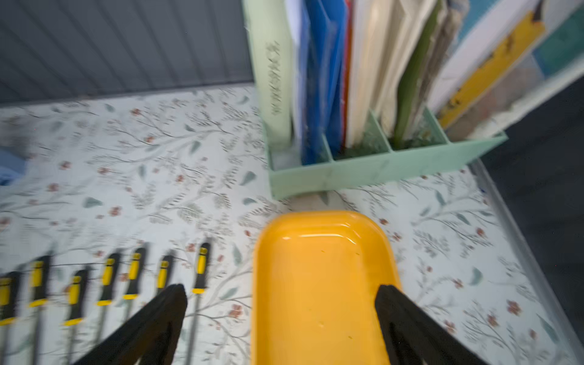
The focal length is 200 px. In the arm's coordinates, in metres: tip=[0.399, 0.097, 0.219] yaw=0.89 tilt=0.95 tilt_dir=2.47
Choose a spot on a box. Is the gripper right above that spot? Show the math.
Box: at (322, 286)
Where the gripper would land: (285, 294)
Error right in the picture ≈ 0.052 m
Error up in the picture ≈ 0.010 m
Picture right, in the arm's axes = (cos(yaw), sin(yaw)) = (cos(0.89), sin(0.89)) = (0.629, 0.777)
Picture up, in the arm's axes = (-sin(yaw), cos(yaw)) = (-0.777, 0.629)
Move = error right × picture right + error up × picture up = 0.052 × (0.629, 0.777) + 0.010 × (-0.777, 0.629) = (0.025, 0.047) m
Target = tip + move = (0.399, 0.097) + (0.025, 0.047) = (0.424, 0.144) m
Length of the move = √(0.025² + 0.047²) = 0.053 m
Lined up (within 0.02 m)? 0.053 ≥ 0.02, so no
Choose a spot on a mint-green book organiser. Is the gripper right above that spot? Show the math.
Mint-green book organiser: at (363, 171)
Where the gripper would land: (285, 294)
Error right in the picture ≈ 0.112 m
Error up in the picture ≈ 0.150 m
Picture right, in the arm's axes = (cos(yaw), sin(yaw)) = (cos(0.89), sin(0.89)) = (0.629, 0.777)
Picture up, in the arm's axes = (-sin(yaw), cos(yaw)) = (-0.777, 0.629)
Move = error right × picture right + error up × picture up = 0.112 × (0.629, 0.777) + 0.150 × (-0.777, 0.629) = (-0.046, 0.181) m
Target = tip + move = (0.399, 0.097) + (-0.046, 0.181) = (0.353, 0.278) m
Length of the move = √((-0.046)² + 0.181²) = 0.187 m
Lined up (within 0.02 m)? 0.187 ≥ 0.02, so no
